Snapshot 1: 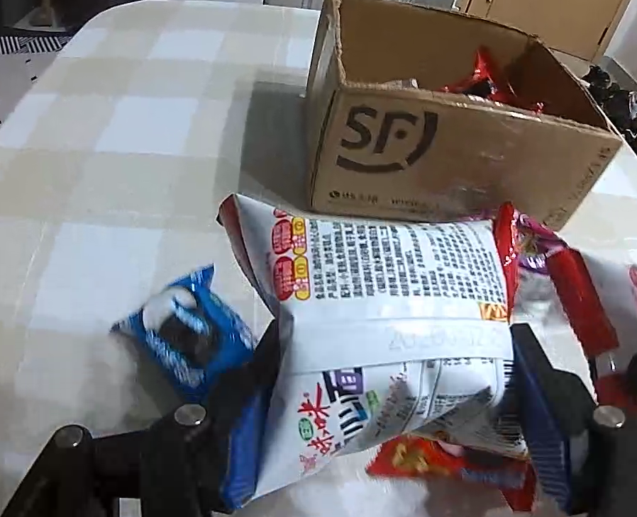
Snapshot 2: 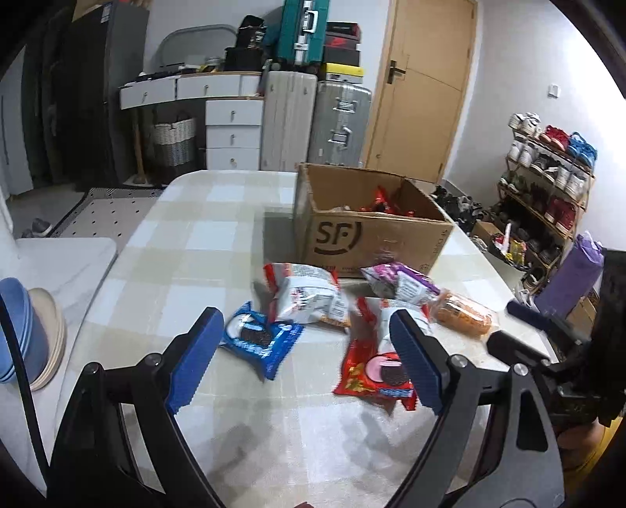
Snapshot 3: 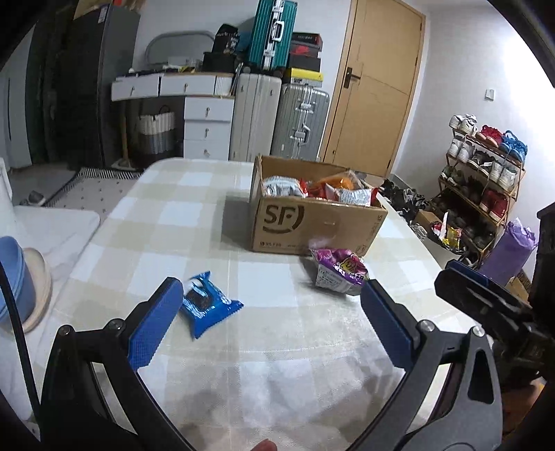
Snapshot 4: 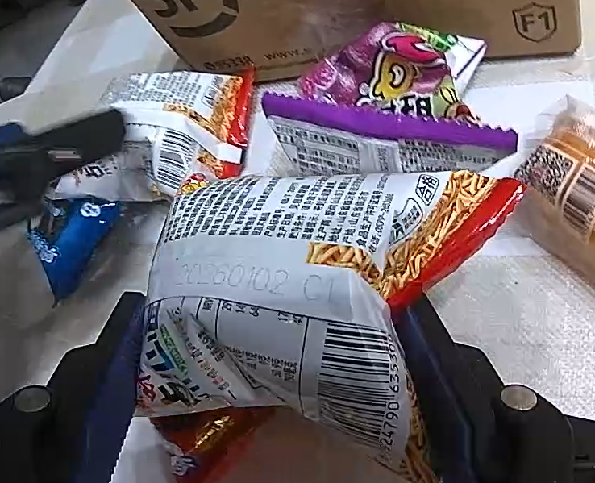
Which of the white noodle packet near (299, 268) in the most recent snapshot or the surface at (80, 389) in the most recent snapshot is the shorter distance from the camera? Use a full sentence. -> Measured from the camera, the closer of the white noodle packet near (299, 268) in the most recent snapshot and the surface at (80, 389) in the most recent snapshot is the surface at (80, 389) in the most recent snapshot.
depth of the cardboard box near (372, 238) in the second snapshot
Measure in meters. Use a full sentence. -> The cardboard box near (372, 238) in the second snapshot has a depth from the camera of 0.328 meters.
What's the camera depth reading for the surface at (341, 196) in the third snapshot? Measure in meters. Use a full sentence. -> The surface at (341, 196) in the third snapshot is at a depth of 0.358 meters.
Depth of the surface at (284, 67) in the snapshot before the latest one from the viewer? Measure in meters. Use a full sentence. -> The surface at (284, 67) in the snapshot before the latest one lies at roughly 1.497 meters from the camera.
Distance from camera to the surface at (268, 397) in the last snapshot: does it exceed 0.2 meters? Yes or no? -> no
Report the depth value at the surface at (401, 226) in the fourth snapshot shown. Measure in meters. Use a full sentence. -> From where the picture was taken, the surface at (401, 226) in the fourth snapshot shown is about 0.109 meters away.
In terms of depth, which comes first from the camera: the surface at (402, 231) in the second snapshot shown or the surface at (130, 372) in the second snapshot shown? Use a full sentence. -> Of the surface at (130, 372) in the second snapshot shown and the surface at (402, 231) in the second snapshot shown, the one nearer the lens is the surface at (130, 372) in the second snapshot shown.
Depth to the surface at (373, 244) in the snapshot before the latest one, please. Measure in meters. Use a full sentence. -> Along the camera's viewing axis, the surface at (373, 244) in the snapshot before the latest one is 0.475 meters out.
